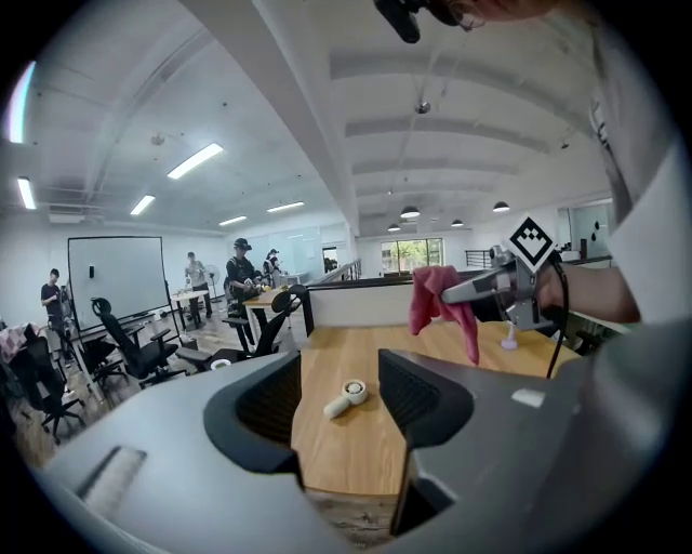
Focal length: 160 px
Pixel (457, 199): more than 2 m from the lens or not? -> Yep.
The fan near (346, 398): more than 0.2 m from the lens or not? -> Yep.
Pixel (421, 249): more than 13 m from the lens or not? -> Nope.
